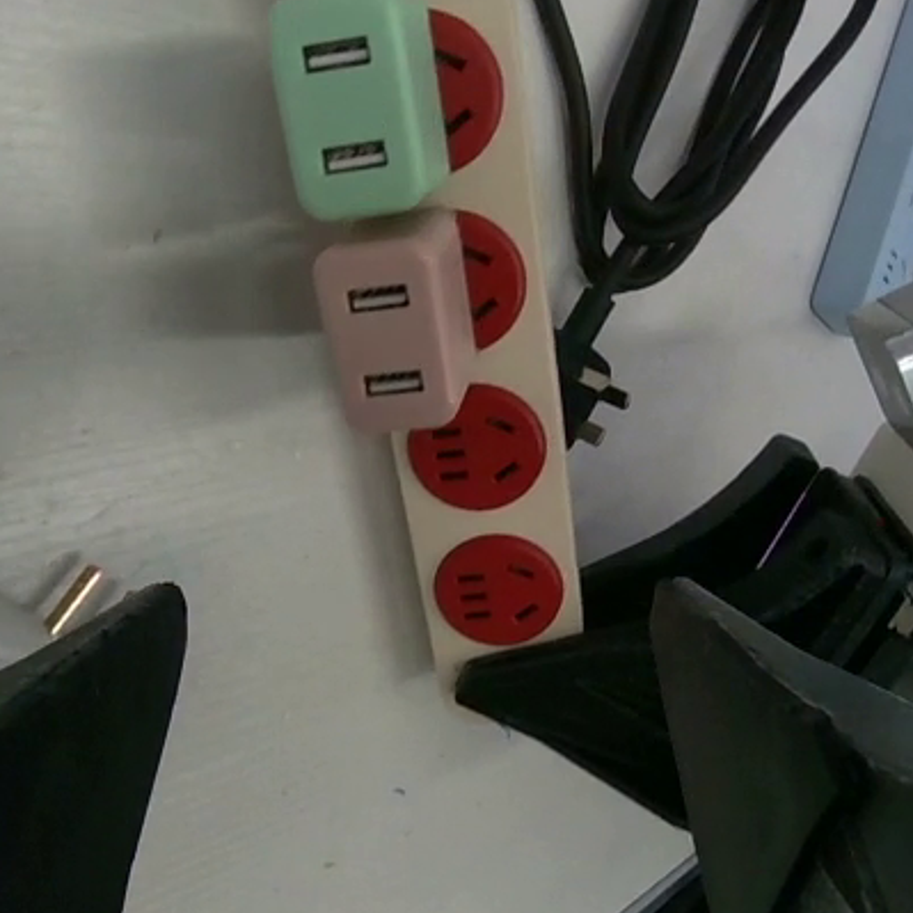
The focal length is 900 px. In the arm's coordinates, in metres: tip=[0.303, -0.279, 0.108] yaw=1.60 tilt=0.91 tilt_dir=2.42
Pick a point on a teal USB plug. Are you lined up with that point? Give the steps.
Teal USB plug: pixel (355, 78)
Spot straight below the gripper: (168, 477)
Gap right in the image: about 0.015 m
Gap up in the image: about 0.086 m
Image right, in the arm's axes = (cos(yaw), sin(yaw)) = (cos(1.60), sin(1.60)) = (-0.029, 1.000)
Image up, in the arm's axes = (-sin(yaw), cos(yaw)) = (-1.000, -0.029)
Move = gap right * image right + gap up * image up = 0.015 * (-0.029, 1.000) + 0.086 * (-1.000, -0.029) = (-0.086, 0.013) m
New position = tip + move = (0.303, -0.279) + (-0.086, 0.013) = (0.217, -0.266) m
Distance to move = sqrt((-0.086)^2 + 0.013^2) = 0.087 m
Lined up (within 0.02 m)? 0.087 >= 0.02, so no
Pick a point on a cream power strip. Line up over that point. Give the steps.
Cream power strip: pixel (483, 479)
Spot straight below the gripper: (168, 477)
Gap right in the image: about 0.069 m
Gap up in the image: about -0.004 m
Image right, in the arm's axes = (cos(yaw), sin(yaw)) = (cos(1.60), sin(1.60)) = (-0.029, 1.000)
Image up, in the arm's axes = (-sin(yaw), cos(yaw)) = (-1.000, -0.029)
Move = gap right * image right + gap up * image up = 0.069 * (-0.029, 1.000) + (-0.004) * (-1.000, -0.029) = (0.002, 0.069) m
New position = tip + move = (0.303, -0.279) + (0.002, 0.069) = (0.305, -0.210) m
Distance to move = sqrt(0.002^2 + 0.069^2) = 0.069 m
Already lined up (within 0.02 m)? 0.069 >= 0.02, so no
